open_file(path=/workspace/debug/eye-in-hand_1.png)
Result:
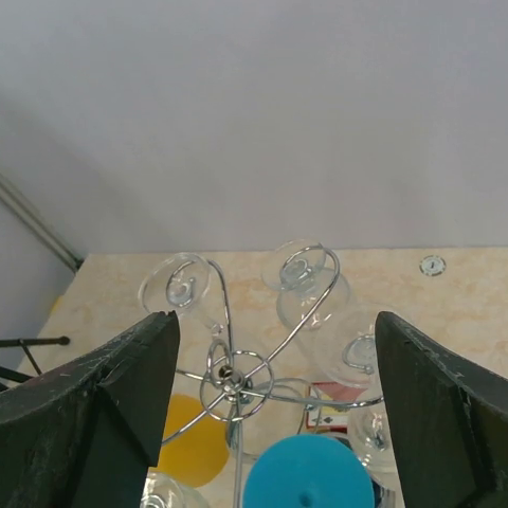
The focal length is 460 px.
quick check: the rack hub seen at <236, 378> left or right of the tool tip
left
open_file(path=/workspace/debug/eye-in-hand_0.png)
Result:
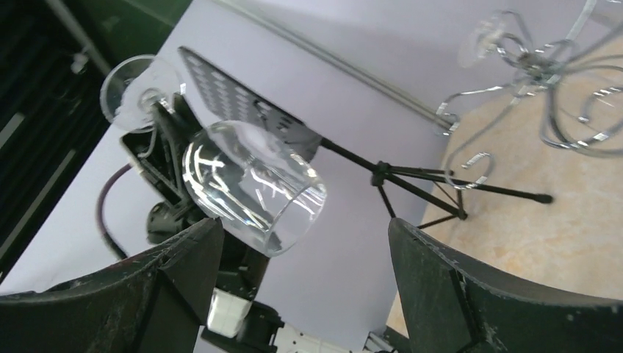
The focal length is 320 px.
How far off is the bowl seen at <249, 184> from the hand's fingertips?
4.7cm
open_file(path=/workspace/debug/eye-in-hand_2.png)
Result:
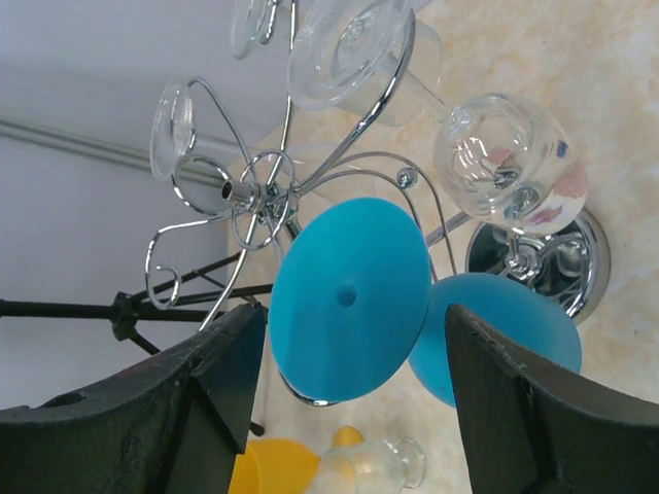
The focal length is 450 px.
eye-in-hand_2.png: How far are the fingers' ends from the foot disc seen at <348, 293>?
1.7cm
